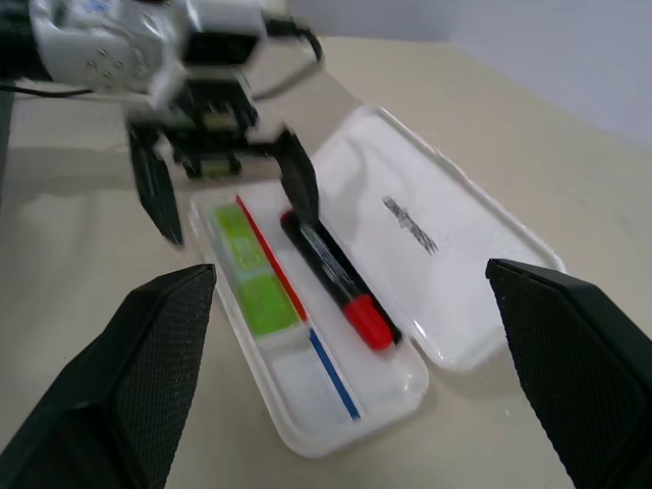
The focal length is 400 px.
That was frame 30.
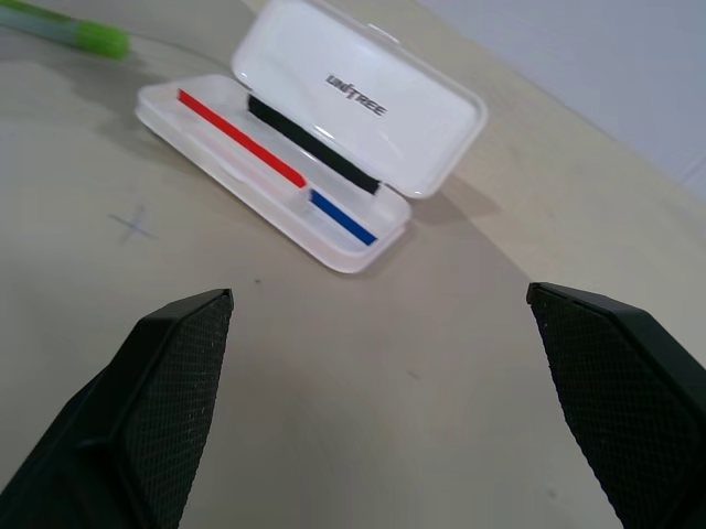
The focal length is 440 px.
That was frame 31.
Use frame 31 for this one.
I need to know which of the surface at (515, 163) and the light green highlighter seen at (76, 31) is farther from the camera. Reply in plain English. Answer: Between the surface at (515, 163) and the light green highlighter seen at (76, 31), the greater distance from the camera belongs to the surface at (515, 163).
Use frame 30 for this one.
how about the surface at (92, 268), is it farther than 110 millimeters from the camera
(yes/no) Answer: yes
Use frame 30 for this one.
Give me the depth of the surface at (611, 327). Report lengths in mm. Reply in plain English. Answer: The distance from the camera to the surface at (611, 327) comes out to 64 millimeters.
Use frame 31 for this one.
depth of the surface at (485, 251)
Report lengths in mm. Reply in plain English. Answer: In camera coordinates, the surface at (485, 251) has a depth of 324 millimeters.
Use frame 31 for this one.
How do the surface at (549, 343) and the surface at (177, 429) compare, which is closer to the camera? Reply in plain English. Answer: From the camera's viewpoint, the closer of the surface at (549, 343) and the surface at (177, 429) is the surface at (177, 429).
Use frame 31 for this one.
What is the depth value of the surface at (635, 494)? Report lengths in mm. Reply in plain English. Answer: In camera coordinates, the surface at (635, 494) has a depth of 65 millimeters.
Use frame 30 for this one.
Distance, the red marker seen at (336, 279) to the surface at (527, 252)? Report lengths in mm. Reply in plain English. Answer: The vector from the red marker seen at (336, 279) to the surface at (527, 252) has a length of 113 millimeters.
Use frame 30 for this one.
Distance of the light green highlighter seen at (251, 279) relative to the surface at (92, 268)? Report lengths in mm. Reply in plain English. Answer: The surface at (92, 268) and the light green highlighter seen at (251, 279) are 99 millimeters apart.
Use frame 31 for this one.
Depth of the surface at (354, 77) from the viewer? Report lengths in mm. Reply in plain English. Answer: From the lens, the surface at (354, 77) is about 322 millimeters away.
